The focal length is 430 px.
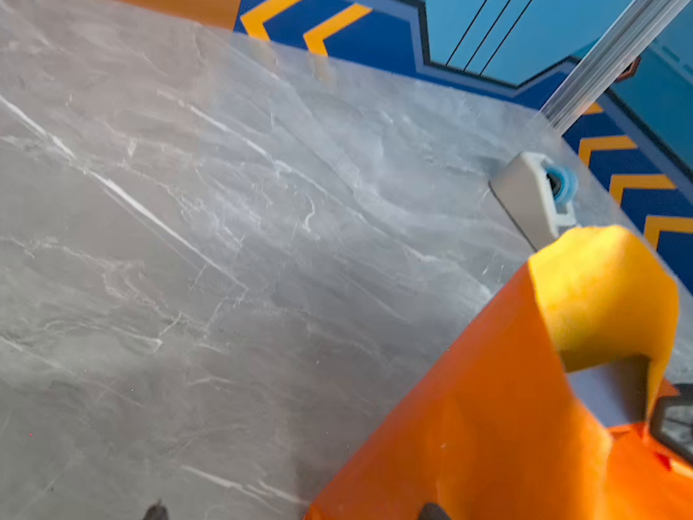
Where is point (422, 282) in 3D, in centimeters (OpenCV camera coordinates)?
(6.1, 1.9, 37.5)

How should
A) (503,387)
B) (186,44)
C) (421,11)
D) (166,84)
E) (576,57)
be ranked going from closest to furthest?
(503,387)
(166,84)
(186,44)
(421,11)
(576,57)

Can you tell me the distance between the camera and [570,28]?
71.7 cm

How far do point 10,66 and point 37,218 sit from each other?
14.2 cm

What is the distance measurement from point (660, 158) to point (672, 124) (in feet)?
0.151

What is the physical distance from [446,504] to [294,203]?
0.874ft

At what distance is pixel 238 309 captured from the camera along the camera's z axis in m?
0.273

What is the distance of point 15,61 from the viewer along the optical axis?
30.8cm

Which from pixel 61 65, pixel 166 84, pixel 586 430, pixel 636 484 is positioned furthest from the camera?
pixel 166 84

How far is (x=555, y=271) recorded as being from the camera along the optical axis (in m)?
0.160

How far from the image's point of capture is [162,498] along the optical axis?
19.1cm

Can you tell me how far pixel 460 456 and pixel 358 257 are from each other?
0.236 m

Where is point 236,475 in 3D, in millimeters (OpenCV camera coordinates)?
(-58, 104, 213)

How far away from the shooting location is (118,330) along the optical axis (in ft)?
0.745

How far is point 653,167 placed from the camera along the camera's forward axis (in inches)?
28.30

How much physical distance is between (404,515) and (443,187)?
1.262 ft

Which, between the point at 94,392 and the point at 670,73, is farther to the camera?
the point at 670,73

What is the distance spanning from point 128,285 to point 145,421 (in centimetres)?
7.9

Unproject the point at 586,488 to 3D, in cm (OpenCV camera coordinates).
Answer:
(5.0, 4.6, 9.6)

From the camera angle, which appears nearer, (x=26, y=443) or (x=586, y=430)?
(x=586, y=430)

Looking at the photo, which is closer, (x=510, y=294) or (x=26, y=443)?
(x=510, y=294)

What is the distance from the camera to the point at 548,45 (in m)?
0.724

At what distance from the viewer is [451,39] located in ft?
2.112
